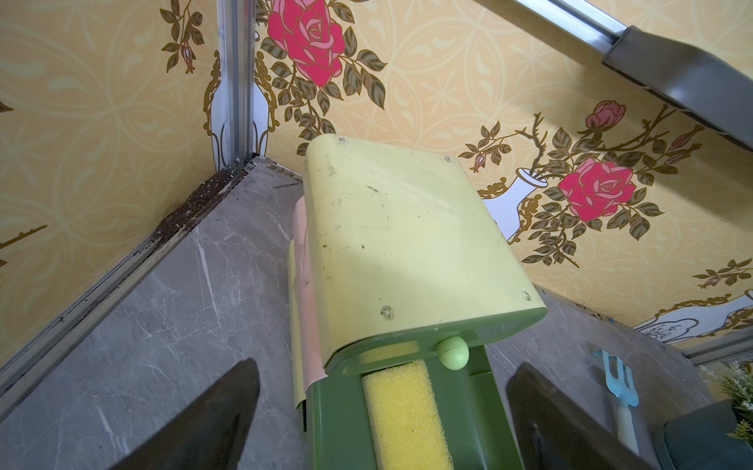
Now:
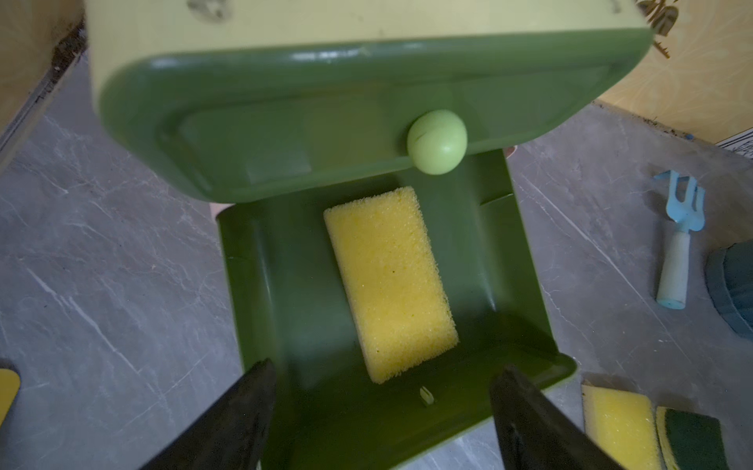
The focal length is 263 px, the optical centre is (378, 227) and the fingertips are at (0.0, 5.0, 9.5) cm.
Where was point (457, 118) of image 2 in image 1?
[463, 341]
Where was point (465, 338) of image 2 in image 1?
out of view
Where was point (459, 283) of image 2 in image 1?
[458, 443]
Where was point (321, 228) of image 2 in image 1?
[360, 389]
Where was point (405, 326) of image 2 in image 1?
out of view
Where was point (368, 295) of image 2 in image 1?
[394, 452]
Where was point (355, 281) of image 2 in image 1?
[385, 437]
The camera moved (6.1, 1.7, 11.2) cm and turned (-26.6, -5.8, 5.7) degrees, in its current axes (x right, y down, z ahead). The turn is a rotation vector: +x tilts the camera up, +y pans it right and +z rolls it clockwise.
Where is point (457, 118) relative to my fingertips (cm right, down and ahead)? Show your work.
Same point in image 1: (463, 341)
Lens distortion: small, but non-square pixels can throw off triangulation
Estimated depth ≈ 10.0 cm
Right of the camera ≈ 3.0 cm
Down from the camera ≈ -3.9 cm
From the fingertips = (right, down, depth) - fingertips = (3.0, -3.9, 10.0) - (0.0, 5.0, 9.5) = (3.0, -8.9, 0.5) cm
If I closed now, would that point be between the fingertips? no
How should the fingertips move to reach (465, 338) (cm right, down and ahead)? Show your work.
Same point in image 1: out of view, so can't triangulate
Estimated depth ≈ 21.3 cm
Right of the camera ≈ 7.1 cm
Down from the camera ≈ 8.4 cm
From the fingertips = (right, down, depth) - fingertips = (7.1, 8.4, 21.3) - (0.0, 5.0, 9.5) = (7.1, 3.4, 11.8) cm
If I closed now, would that point be between the fingertips? no
